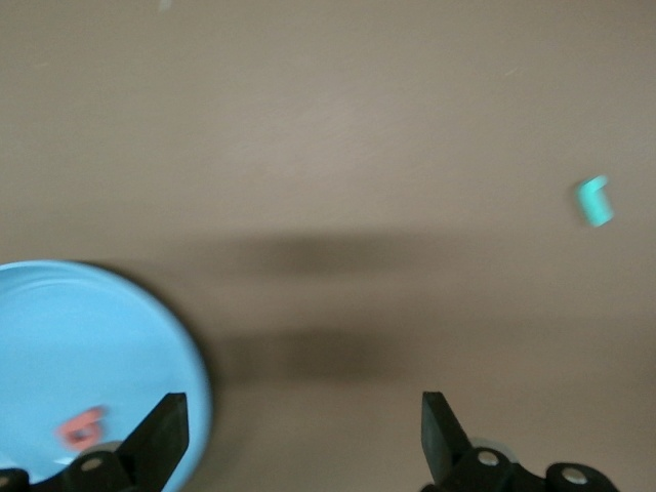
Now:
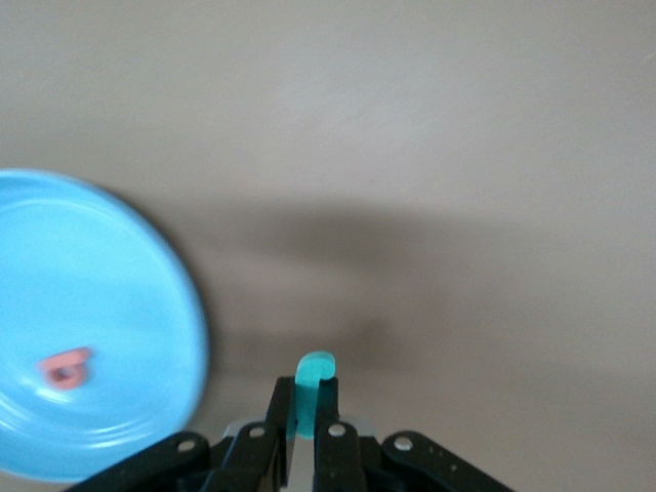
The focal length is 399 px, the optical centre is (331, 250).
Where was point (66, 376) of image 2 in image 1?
[82, 437]
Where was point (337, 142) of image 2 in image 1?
[286, 187]
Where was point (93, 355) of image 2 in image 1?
[106, 411]
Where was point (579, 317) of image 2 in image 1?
[513, 291]
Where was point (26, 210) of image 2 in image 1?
[25, 294]
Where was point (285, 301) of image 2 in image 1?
[268, 328]
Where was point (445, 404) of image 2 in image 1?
[422, 389]
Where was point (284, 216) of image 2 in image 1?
[253, 256]
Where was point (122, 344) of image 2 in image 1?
[130, 396]
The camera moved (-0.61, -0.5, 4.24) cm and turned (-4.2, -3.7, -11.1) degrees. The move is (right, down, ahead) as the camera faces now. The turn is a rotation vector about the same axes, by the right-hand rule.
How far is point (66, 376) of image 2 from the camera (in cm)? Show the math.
Same point in image 1: (82, 437)
Lens distortion: small
Corrected for the turn = (82, 437) rotated by (4.2, 3.7, 11.1) degrees = (96, 351)
Shift in x = 96 − 66 = 30 px
Pixels from centre = 96 − 331 = -235 px
Depth = (focal length × move right − pixels from centre × move ahead) ÷ shift = (399 × (-0.61) − (-235) × 4.24) ÷ 30 = (-243.39 − (-996.4)) ÷ 30 = 753.01 ÷ 30 = 25.1 cm
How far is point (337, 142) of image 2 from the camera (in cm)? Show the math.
Same point in image 1: (286, 187)
Lens distortion: small
Corrected for the turn = (286, 187) rotated by (4.2, 3.7, 11.1) degrees = (327, 152)
Shift in x = 327 − 337 = -10 px
Pixels from centre = 327 − 331 = -4 px
Depth = (focal length × move right − pixels from centre × move ahead) ÷ shift = (399 × (-0.61) − (-4) × 4.24) ÷ (-10) = (-243.39 − (-16.96)) ÷ (-10) = -226.43 ÷ (-10) = 22.6 cm
